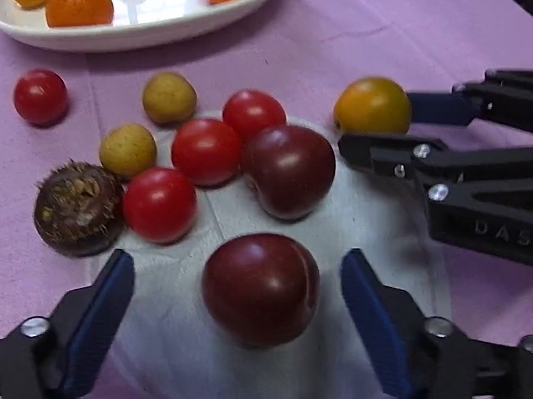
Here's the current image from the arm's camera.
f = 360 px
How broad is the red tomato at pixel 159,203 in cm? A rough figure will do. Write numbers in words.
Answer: three centimetres
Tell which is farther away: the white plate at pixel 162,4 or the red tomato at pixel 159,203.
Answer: the white plate
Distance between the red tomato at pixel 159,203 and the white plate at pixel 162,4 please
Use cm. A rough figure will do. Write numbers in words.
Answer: eighteen centimetres
